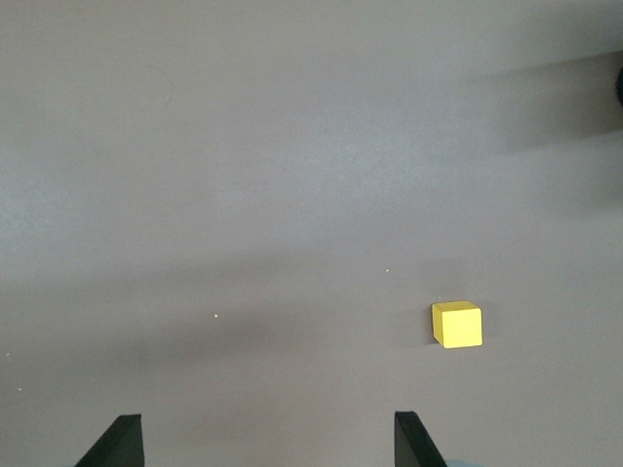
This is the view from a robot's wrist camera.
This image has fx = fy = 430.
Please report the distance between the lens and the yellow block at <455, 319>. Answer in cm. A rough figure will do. approx. 55 centimeters
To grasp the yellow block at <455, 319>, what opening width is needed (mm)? approx. 61 millimeters
